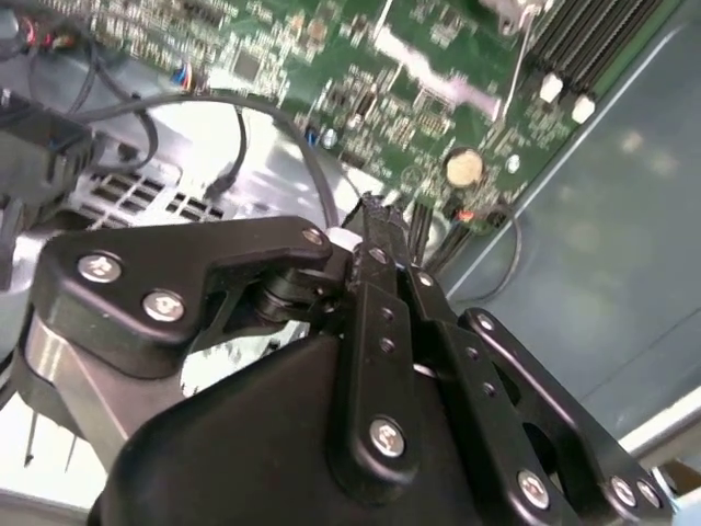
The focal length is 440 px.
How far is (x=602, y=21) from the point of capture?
0.196m

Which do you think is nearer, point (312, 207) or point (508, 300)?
point (508, 300)

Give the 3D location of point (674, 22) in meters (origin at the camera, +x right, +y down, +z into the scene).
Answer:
(0.147, -0.108, 0.194)

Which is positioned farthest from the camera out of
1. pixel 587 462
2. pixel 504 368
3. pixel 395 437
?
pixel 504 368

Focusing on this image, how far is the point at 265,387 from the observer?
0.069 metres

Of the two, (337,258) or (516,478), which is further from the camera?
(337,258)

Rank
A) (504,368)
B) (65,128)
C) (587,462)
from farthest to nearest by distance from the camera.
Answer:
(65,128) → (504,368) → (587,462)

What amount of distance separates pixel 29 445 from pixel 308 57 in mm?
453

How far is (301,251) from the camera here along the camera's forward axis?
106mm

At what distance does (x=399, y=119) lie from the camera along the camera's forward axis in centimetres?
22.4

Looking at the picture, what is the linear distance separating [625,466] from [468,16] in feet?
0.619

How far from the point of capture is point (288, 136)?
242 millimetres

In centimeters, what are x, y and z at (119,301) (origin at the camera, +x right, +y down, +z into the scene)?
(-3.5, 0.6, 6.6)

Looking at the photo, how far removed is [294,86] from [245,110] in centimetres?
3.3

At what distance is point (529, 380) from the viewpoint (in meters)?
0.105

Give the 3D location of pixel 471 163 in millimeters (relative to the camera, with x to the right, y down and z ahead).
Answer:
(65, -52, 231)

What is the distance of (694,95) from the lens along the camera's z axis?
6.70 inches

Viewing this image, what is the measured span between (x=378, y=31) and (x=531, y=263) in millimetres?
135

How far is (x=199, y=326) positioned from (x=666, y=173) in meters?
0.182

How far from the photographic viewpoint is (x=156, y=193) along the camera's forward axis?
24.1 centimetres

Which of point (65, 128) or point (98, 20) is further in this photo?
point (98, 20)

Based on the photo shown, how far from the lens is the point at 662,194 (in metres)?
0.165

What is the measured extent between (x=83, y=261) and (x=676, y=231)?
18.1cm
